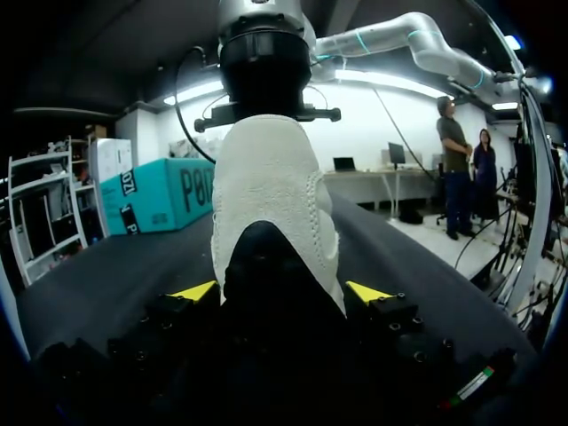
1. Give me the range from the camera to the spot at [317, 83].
Maybe 2702mm.
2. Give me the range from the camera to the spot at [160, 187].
Maybe 328mm.
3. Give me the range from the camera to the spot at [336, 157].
Maybe 2788mm.
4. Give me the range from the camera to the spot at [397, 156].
Maybe 2629mm.
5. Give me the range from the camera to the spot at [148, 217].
Maybe 347mm.
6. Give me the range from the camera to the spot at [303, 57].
Maybe 104mm.
